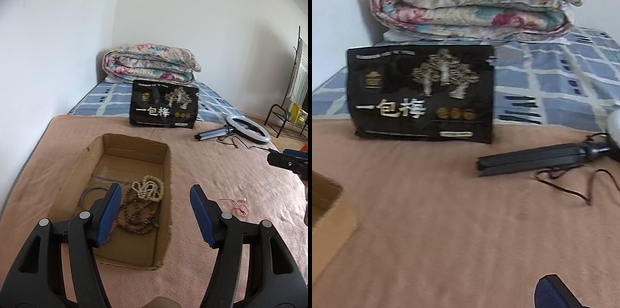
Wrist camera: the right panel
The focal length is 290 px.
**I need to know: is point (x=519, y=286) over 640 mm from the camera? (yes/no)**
no

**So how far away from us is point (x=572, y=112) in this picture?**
566 mm

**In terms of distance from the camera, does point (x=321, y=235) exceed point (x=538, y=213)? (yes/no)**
no

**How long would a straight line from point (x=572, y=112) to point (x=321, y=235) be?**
509 mm

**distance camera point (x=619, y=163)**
417 mm

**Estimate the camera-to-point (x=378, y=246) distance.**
303 mm

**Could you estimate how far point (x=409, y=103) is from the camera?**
437 mm

